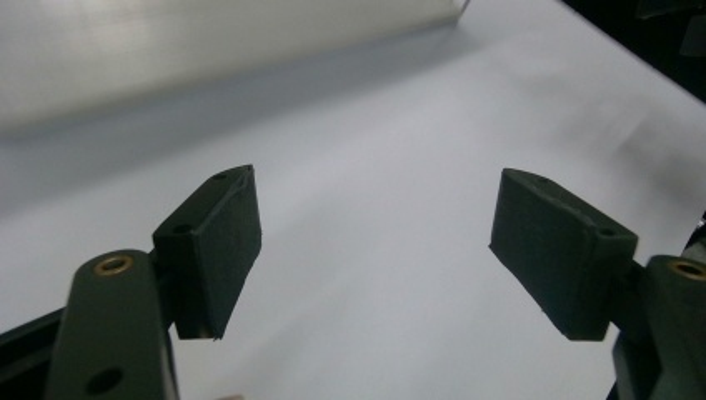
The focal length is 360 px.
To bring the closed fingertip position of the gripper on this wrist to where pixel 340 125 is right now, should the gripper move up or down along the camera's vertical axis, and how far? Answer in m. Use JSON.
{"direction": "up", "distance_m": 0.047}

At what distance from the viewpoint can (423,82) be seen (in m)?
0.303

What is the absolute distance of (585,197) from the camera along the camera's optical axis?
0.943ft

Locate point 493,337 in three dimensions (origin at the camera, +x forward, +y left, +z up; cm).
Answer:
(19.9, -7.7, -7.6)

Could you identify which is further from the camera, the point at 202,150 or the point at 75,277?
the point at 202,150

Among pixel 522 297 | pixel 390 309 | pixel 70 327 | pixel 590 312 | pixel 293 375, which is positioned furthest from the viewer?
pixel 522 297

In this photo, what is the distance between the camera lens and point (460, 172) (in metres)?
0.258

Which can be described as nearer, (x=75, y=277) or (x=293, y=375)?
(x=75, y=277)

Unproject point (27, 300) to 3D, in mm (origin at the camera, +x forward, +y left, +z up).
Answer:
(146, 133, -41)

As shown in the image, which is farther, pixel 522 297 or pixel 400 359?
pixel 522 297

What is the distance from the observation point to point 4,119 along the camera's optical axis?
0.590 ft

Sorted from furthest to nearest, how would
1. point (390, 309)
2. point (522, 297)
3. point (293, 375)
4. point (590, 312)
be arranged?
point (522, 297) > point (390, 309) > point (293, 375) > point (590, 312)

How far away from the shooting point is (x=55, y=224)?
16.5cm

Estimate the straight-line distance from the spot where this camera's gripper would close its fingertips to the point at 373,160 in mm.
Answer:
135

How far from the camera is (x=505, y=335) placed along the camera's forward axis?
0.659ft

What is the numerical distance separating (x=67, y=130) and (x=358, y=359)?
19.2 cm

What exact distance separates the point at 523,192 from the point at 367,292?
114 millimetres

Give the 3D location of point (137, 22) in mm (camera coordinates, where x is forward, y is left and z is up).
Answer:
(235, 142, 117)

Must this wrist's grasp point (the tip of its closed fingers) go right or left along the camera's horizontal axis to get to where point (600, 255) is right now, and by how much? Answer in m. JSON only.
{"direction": "right", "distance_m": 0.046}

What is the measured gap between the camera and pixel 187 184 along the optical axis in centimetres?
19.4

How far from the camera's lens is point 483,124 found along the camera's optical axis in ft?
0.974

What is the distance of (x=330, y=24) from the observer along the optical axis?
29.1 cm

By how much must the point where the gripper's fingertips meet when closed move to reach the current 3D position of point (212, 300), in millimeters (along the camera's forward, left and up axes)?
(-30, 35, -26)

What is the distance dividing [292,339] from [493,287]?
4.84 inches

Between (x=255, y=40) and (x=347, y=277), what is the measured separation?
0.589 feet

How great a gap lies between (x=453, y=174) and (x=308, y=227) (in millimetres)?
115
